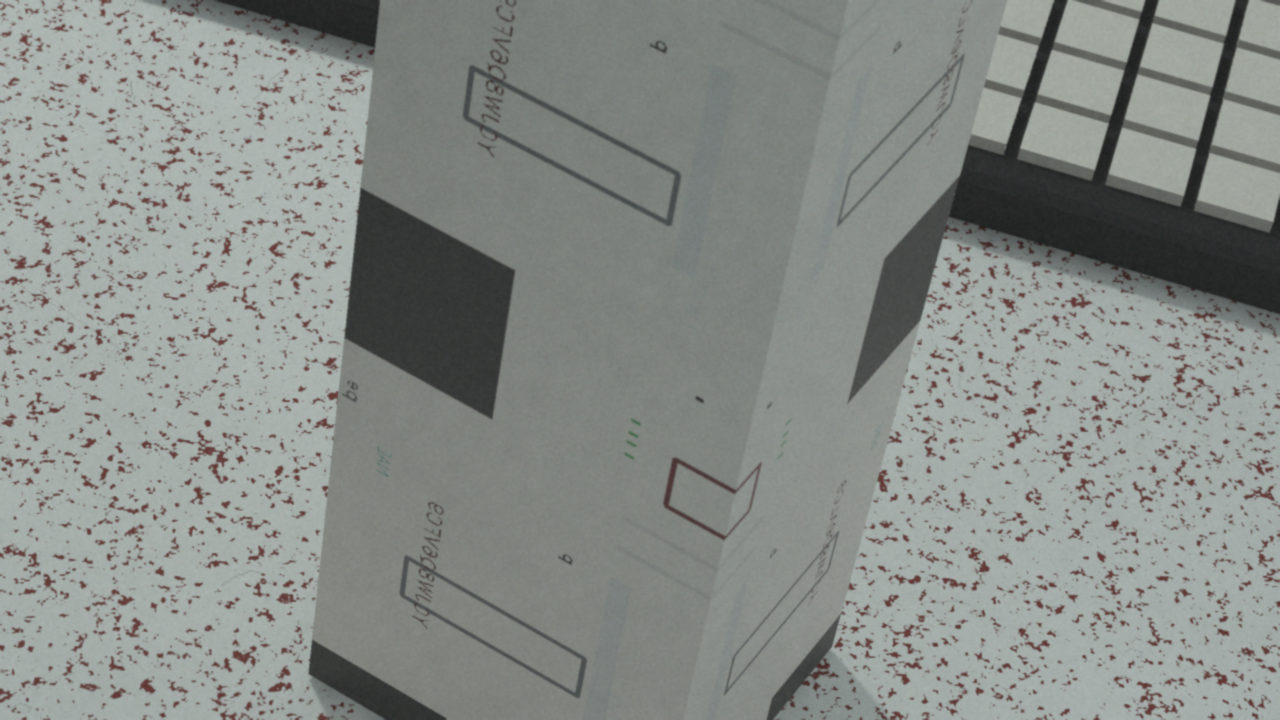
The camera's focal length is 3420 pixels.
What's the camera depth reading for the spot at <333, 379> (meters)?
~0.657 metres

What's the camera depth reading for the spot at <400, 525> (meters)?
~0.565 metres

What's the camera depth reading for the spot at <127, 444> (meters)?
~0.638 metres

